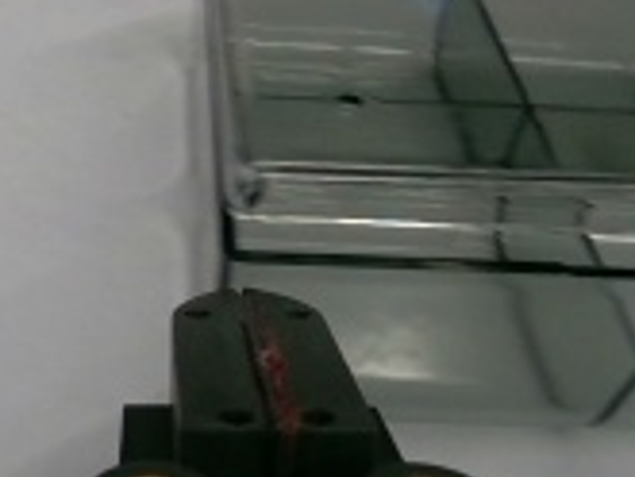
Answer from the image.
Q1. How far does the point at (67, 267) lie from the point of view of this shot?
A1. 0.156 metres

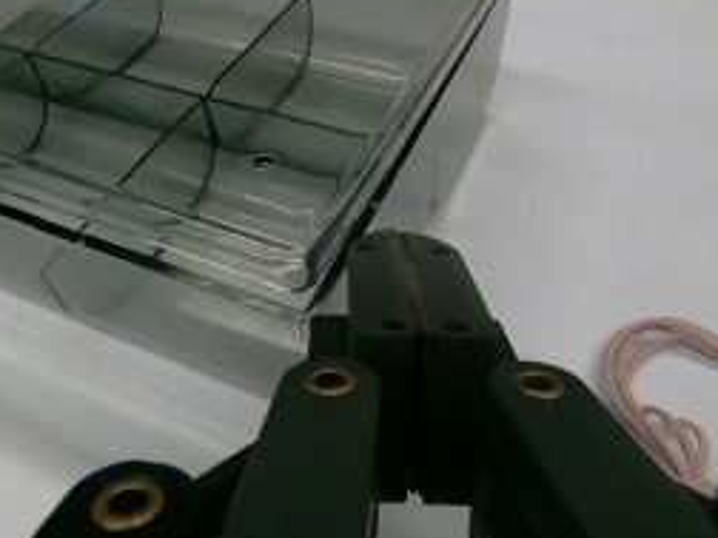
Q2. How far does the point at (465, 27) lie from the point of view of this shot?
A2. 0.132 metres

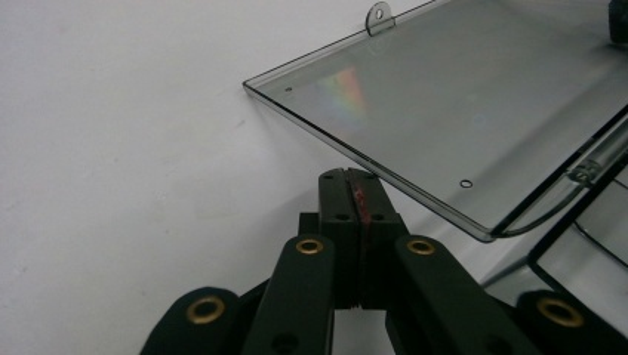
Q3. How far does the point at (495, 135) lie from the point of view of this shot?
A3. 0.145 metres

